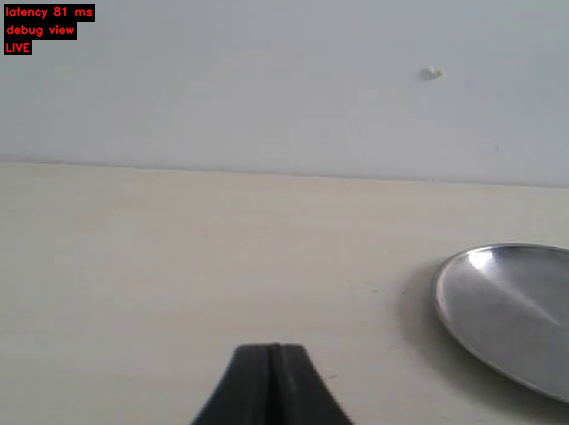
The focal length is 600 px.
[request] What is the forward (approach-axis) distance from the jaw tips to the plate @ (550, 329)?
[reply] 11.9 inches from the fingertips.
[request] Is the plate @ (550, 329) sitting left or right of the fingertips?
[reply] right
